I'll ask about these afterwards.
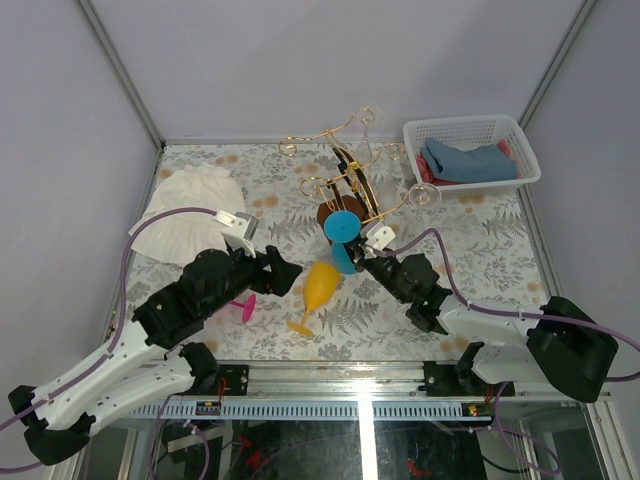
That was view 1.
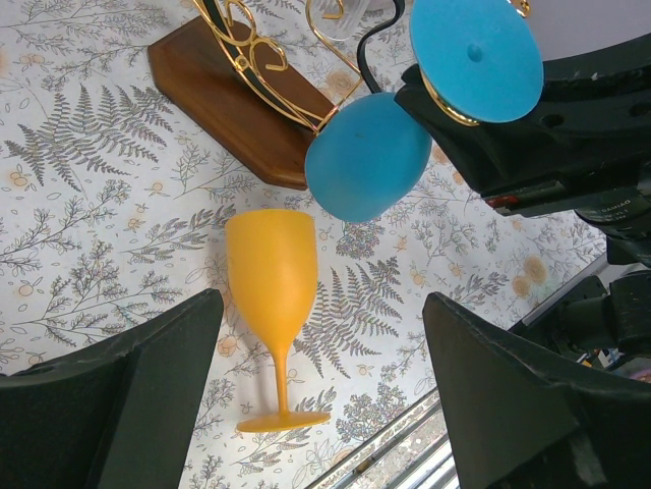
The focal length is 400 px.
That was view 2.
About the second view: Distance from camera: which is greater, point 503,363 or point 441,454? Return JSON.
{"result": "point 441,454"}

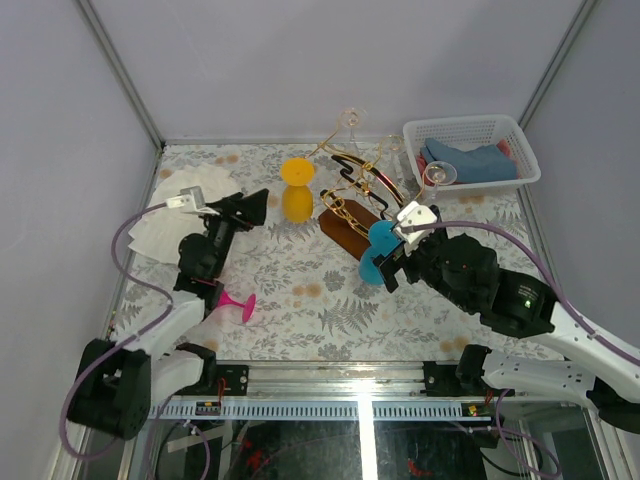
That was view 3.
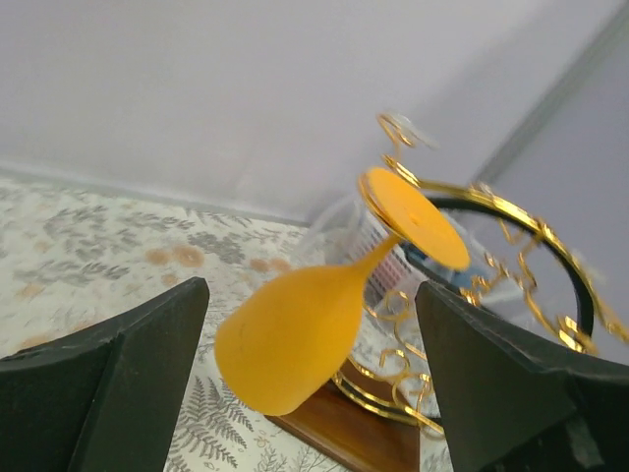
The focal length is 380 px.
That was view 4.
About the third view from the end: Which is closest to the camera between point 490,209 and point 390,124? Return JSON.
{"result": "point 390,124"}

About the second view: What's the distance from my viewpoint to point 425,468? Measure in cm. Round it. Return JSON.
{"result_cm": 39}

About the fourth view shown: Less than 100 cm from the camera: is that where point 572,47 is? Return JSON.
{"result": true}

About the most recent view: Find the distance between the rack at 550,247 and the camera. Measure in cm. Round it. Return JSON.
{"result_cm": 30}

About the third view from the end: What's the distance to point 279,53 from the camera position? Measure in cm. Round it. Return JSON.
{"result_cm": 46}

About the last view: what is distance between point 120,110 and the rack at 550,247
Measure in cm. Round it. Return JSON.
{"result_cm": 50}

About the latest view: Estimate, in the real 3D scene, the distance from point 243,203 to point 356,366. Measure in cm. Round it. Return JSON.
{"result_cm": 34}

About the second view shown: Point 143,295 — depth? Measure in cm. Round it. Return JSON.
{"result_cm": 34}

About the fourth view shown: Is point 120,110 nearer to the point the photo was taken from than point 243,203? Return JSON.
{"result": true}

